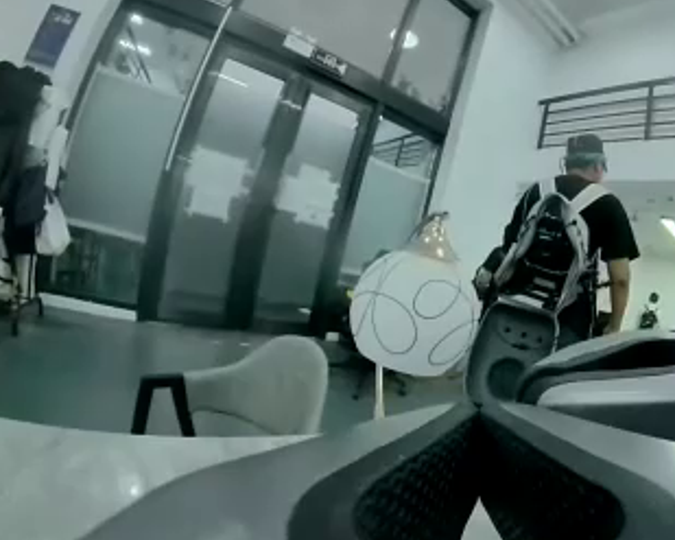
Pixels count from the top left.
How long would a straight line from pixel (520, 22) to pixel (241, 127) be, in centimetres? 369.5 centimetres.
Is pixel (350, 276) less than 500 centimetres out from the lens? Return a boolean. True
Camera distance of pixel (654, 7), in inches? 79.8 inches.
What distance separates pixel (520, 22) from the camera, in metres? 3.195 metres.
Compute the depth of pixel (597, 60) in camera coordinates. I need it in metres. 2.791 metres.
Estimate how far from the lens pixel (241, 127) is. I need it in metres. 2.890 metres.
